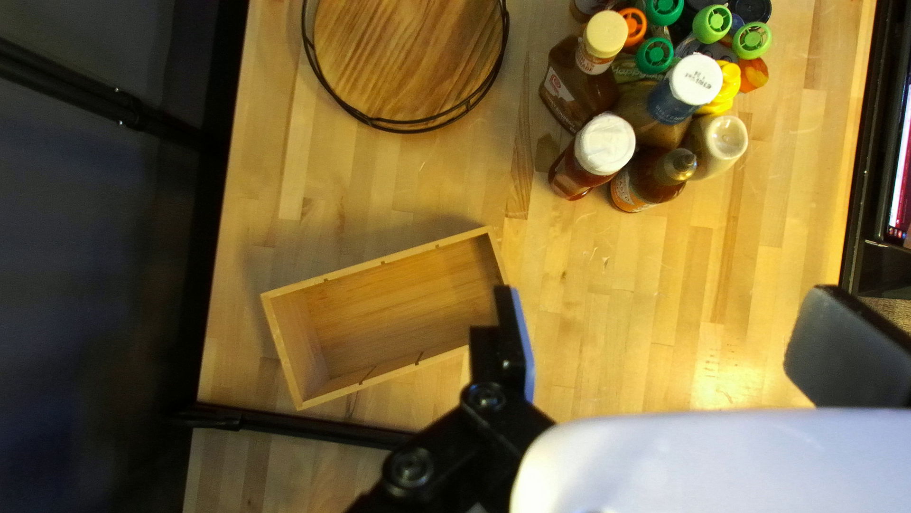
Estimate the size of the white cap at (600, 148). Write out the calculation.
Actual size ~ 5.8 cm
Opposite edges: (583, 166), (627, 122)
Size in pixels = sqrt((627 - 583)**2 + (166 - 122)**2) = 62 px
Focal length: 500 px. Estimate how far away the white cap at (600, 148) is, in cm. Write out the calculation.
Distance from the camera = focal length * actual size / size in pixels = 500 * 5.8 / 62 = 46.8 cm
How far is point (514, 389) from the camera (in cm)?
10.8
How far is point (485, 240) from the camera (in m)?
0.60
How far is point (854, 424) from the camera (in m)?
0.08
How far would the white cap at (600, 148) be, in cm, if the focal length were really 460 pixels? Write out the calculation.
Distance from the camera = focal length * actual size / size in pixels = 460 * 5.8 / 62 = 43.0 cm
